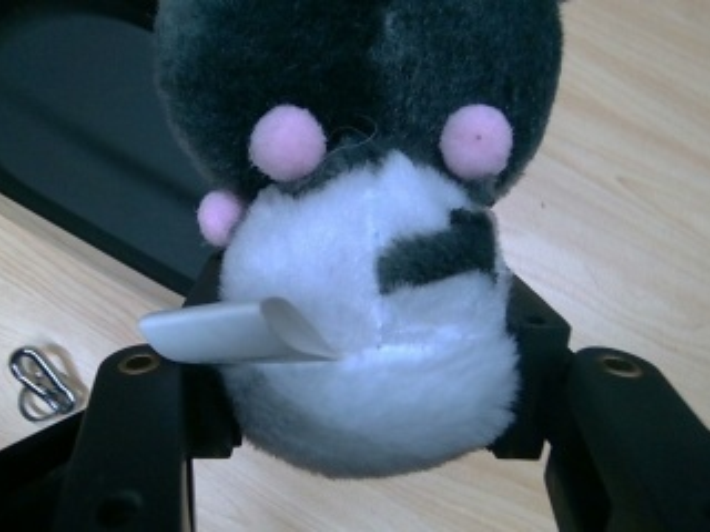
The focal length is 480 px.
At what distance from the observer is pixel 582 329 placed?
12.00 inches

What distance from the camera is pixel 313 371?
0.060 m

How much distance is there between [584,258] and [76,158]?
12.87 inches

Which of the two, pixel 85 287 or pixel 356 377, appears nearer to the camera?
pixel 356 377

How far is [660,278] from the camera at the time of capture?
31.4 centimetres

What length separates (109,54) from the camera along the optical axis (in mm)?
305

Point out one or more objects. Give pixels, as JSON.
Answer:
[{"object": "small grey-and-white plush toy", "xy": [362, 256]}]

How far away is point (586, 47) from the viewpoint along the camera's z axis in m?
0.334

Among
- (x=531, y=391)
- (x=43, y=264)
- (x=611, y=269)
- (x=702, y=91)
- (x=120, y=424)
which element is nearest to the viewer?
(x=120, y=424)

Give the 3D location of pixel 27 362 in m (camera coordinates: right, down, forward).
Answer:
(-0.198, 0.059, 0.273)

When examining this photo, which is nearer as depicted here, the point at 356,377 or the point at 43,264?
the point at 356,377

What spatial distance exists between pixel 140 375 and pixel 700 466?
68 mm

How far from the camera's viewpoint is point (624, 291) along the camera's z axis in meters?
0.311

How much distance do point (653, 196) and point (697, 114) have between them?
0.212ft

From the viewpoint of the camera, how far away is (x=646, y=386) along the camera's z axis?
6.9 cm

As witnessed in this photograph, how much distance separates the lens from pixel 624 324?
307 mm

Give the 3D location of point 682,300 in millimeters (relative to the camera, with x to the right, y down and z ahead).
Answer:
(199, 21, 313)

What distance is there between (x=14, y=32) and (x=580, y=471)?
1.294 feet
